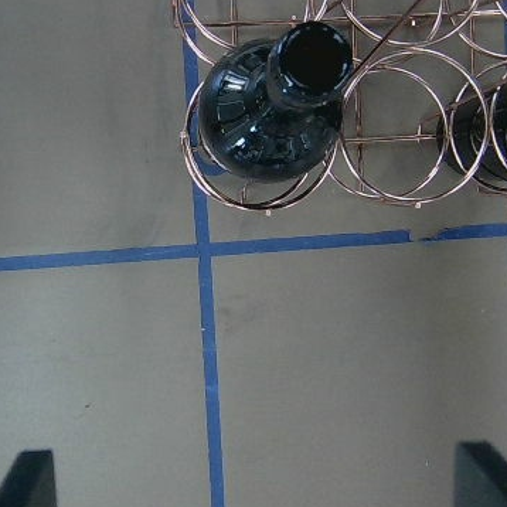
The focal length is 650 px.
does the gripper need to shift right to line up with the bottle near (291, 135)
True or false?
true

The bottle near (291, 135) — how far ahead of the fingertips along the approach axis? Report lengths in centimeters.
approx. 15.4cm

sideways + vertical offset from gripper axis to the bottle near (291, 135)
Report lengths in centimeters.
right 2.9cm, up 8.4cm

